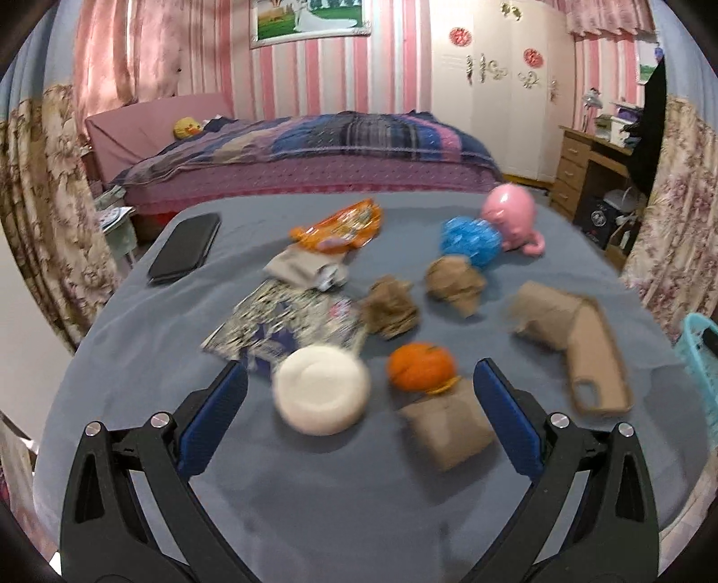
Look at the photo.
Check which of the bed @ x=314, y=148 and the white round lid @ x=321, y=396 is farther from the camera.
the bed

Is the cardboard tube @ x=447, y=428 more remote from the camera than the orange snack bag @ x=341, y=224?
no

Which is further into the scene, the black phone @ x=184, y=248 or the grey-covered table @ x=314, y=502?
the black phone

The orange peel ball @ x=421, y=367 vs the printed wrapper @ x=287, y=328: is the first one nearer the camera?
yes

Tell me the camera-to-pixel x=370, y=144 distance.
around 107.0 centimeters

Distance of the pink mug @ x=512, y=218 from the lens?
around 29.3 centimeters

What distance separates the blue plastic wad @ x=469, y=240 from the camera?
around 26.0 centimeters

